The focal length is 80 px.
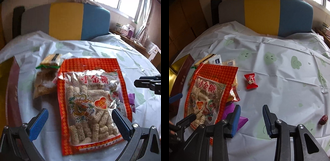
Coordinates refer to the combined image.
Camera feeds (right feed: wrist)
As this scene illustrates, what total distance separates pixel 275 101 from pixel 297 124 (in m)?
0.083

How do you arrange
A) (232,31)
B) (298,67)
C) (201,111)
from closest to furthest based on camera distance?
(201,111), (298,67), (232,31)

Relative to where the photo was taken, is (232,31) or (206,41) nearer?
(206,41)

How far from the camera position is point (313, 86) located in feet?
0.570

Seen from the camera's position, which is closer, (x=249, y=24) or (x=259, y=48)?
(x=259, y=48)

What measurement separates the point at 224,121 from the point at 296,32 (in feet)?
2.930

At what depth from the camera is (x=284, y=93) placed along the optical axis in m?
0.176

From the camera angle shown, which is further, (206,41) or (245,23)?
(245,23)

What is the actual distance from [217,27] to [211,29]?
63 mm

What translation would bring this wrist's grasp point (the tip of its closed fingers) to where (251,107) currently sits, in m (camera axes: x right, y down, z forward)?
(0.001, 0.014, 0.040)

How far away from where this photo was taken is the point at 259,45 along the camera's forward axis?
0.930ft

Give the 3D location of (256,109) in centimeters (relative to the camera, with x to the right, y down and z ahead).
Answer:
(1.5, 6.6, 16.2)

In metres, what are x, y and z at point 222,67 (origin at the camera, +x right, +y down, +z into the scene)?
(-0.061, -0.030, 0.165)

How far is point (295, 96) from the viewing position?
0.550 feet

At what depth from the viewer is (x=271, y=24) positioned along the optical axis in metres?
0.610

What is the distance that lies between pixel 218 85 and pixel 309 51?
394 mm

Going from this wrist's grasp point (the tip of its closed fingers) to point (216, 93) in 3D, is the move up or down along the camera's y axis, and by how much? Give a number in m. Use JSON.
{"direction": "up", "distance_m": 0.020}

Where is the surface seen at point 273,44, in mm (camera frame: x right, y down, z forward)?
(101, -153, 284)

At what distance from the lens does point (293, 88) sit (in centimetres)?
18.0

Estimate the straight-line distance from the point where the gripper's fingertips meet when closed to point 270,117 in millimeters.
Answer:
50

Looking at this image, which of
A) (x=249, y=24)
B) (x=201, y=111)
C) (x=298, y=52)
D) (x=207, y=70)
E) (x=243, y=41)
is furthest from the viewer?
(x=249, y=24)

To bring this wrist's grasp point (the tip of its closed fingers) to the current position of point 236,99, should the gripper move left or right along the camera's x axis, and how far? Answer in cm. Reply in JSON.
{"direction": "left", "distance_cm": 3.4}

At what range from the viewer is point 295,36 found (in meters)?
0.559

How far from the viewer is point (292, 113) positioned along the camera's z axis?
0.146 meters

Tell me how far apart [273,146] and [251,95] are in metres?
0.131

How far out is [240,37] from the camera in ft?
1.096

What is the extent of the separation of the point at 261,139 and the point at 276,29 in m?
0.871
